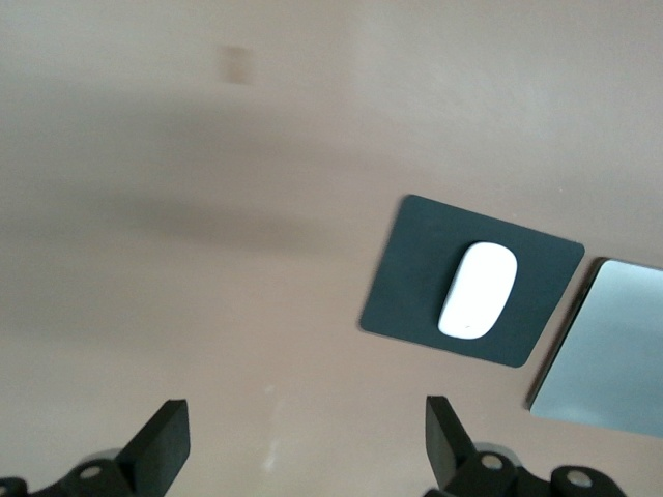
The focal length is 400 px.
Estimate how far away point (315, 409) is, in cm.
49.2
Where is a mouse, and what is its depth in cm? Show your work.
Pixel: (479, 289)
Opposite edges: (461, 337), (498, 244)
Span in pixels = sqrt((498 - 461)^2 + (337 - 244)^2) = 100 px
Real span ≈ 10.9 cm
Depth = focal length * real span / span in pixels = 400 * 10.9 / 100 = 43.6 cm
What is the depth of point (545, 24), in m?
0.35
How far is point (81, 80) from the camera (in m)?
0.36
